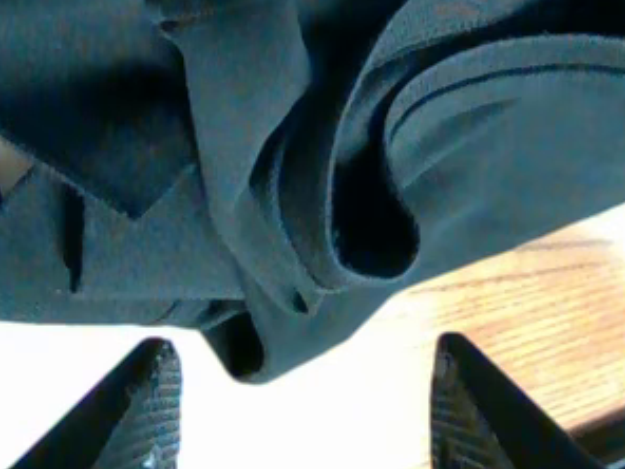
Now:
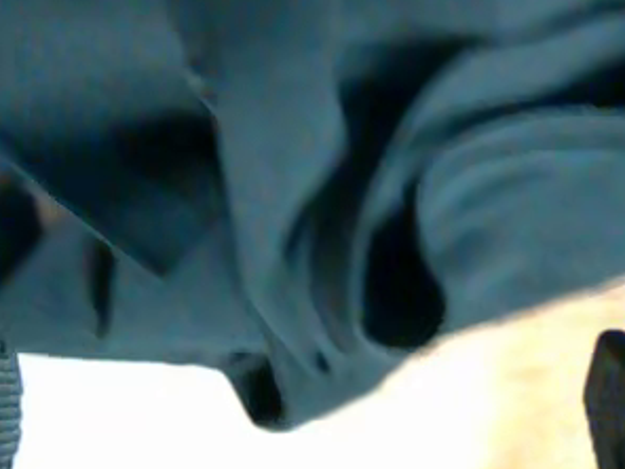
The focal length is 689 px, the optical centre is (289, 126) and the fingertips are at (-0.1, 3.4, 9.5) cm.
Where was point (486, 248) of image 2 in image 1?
[452, 187]
